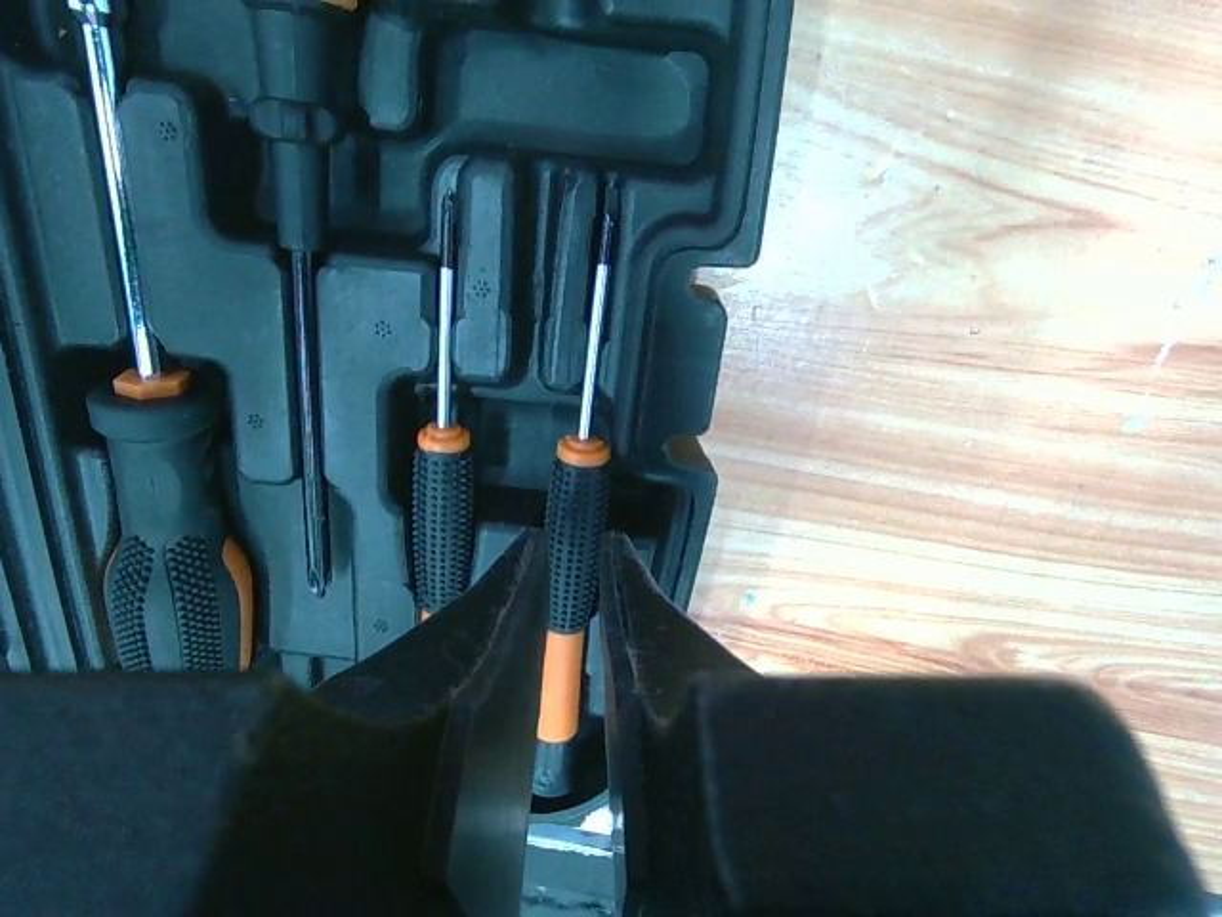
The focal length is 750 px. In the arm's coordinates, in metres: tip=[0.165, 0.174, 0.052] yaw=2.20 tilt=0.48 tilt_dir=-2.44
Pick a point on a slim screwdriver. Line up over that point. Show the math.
Slim screwdriver: pixel (579, 488)
Spot straight below the gripper: (576, 529)
Error right in the image ≈ 0.001 m
Error up in the image ≈ 0.009 m
Image right, in the arm's axes = (cos(yaw), sin(yaw)) = (cos(2.20), sin(2.20)) = (-0.589, 0.808)
Image up, in the arm's axes = (-sin(yaw), cos(yaw)) = (-0.808, -0.589)
Move = error right × image right + error up × image up = 0.001 × (-0.589, 0.808) + 0.009 × (-0.808, -0.589) = (-0.008, -0.004) m
Target = tip + move = (0.165, 0.174) + (-0.008, -0.004) = (0.157, 0.170) m
Length of the move = √((-0.008)² + (-0.004)²) = 0.009 m
Lined up already (within 0.02 m)? 0.009 < 0.02, so yes
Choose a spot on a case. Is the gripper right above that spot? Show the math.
Case: pixel (745, 230)
Spot straight below the gripper: (576, 529)
Error right in the image ≈ 0.031 m
Error up in the image ≈ 0.061 m
Image right, in the arm's axes = (cos(yaw), sin(yaw)) = (cos(2.20), sin(2.20)) = (-0.589, 0.808)
Image up, in the arm's axes = (-sin(yaw), cos(yaw)) = (-0.808, -0.589)
Move = error right × image right + error up × image up = 0.031 × (-0.589, 0.808) + 0.061 × (-0.808, -0.589) = (-0.068, -0.011) m
Target = tip + move = (0.165, 0.174) + (-0.068, -0.011) = (0.097, 0.163) m
Length of the move = √((-0.068)² + (-0.011)²) = 0.069 m
Lined up (within 0.02 m)? 0.069 ≥ 0.02, so no
